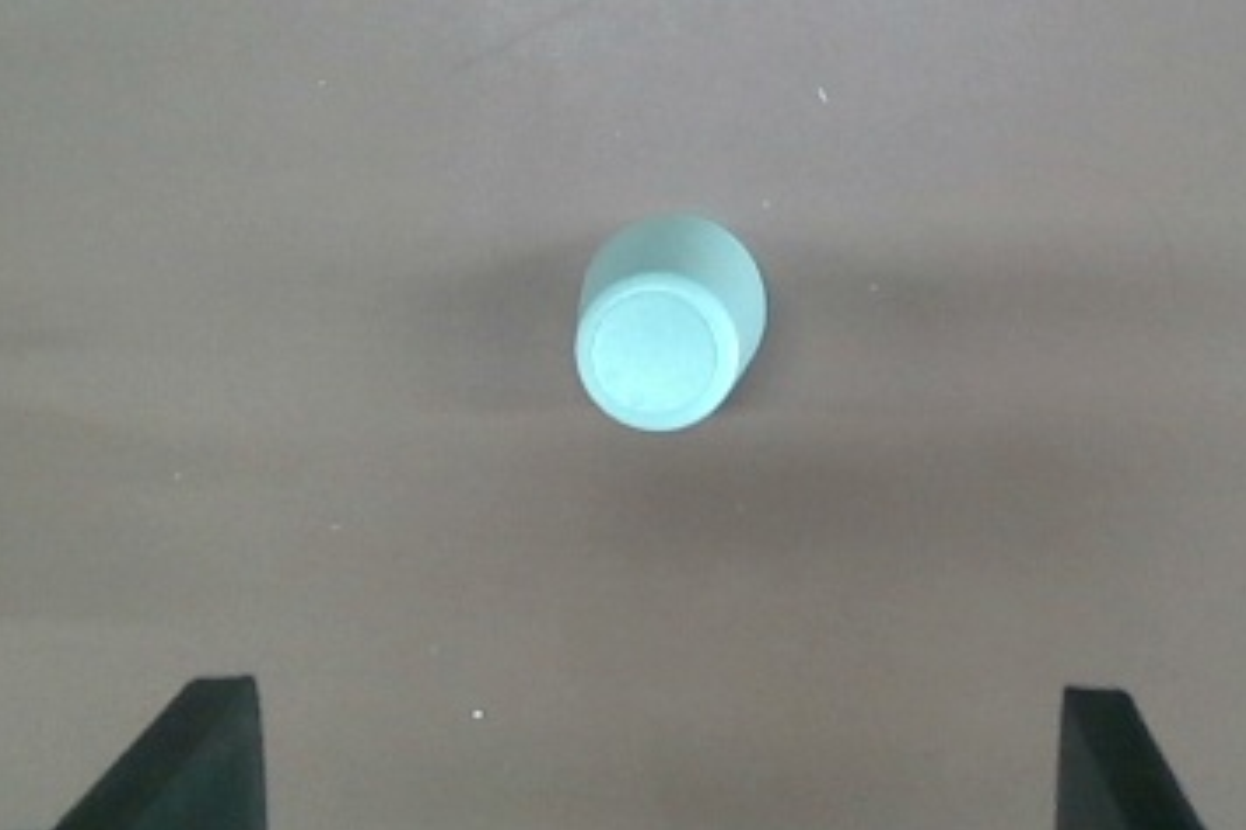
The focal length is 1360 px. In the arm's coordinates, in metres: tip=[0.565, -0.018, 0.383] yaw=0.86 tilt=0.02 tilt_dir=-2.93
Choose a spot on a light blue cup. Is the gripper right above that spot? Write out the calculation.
Light blue cup: pixel (673, 288)
Spot straight below the gripper: (738, 293)
Error right in the picture ≈ -0.021 m
Error up in the picture ≈ 0.007 m
Picture right, in the arm's axes = (cos(yaw), sin(yaw)) = (cos(0.86), sin(0.86)) = (0.652, 0.758)
Picture up, in the arm's axes = (-sin(yaw), cos(yaw)) = (-0.758, 0.652)
Move = error right × picture right + error up × picture up = -0.021 × (0.652, 0.758) + 0.007 × (-0.758, 0.652) = (-0.019, -0.011) m
Goal = tip + move = (0.565, -0.018) + (-0.019, -0.011) = (0.546, -0.029) m
Length of the move = √((-0.019)² + (-0.011)²) = 0.022 m
Lined up (within 0.02 m)? 0.022 ≥ 0.02, so no
